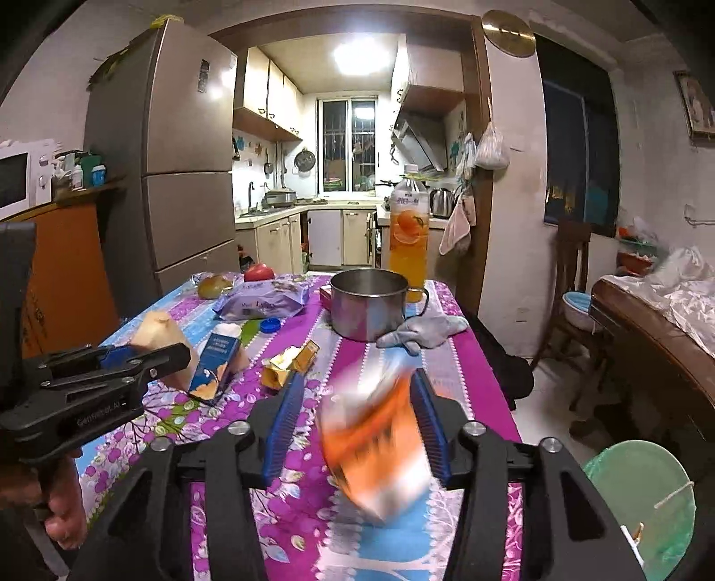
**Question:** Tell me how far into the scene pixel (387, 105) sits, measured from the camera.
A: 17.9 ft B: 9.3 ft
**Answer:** B

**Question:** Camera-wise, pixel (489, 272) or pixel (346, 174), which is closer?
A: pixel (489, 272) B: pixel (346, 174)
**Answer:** A

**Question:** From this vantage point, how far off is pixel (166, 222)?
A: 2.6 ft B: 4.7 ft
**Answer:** A

